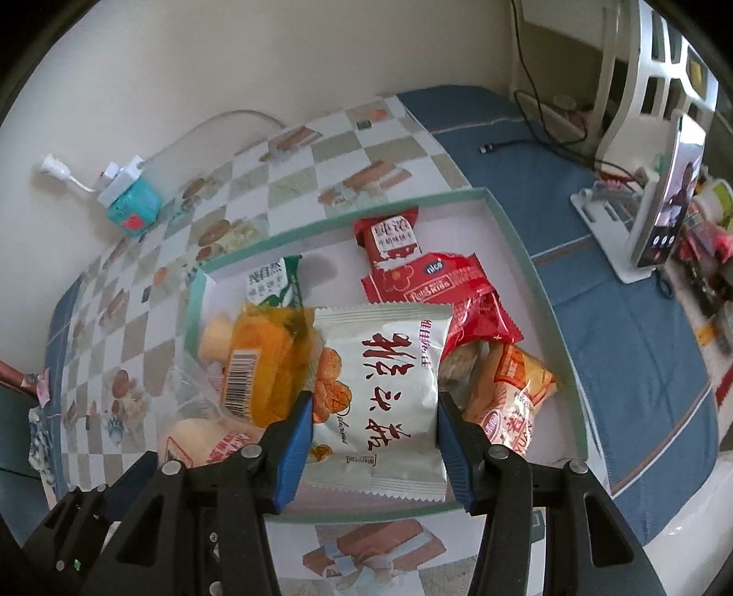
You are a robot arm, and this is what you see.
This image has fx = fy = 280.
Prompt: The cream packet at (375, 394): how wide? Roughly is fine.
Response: 2 inches

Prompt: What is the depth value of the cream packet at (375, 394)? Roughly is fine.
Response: 4 inches

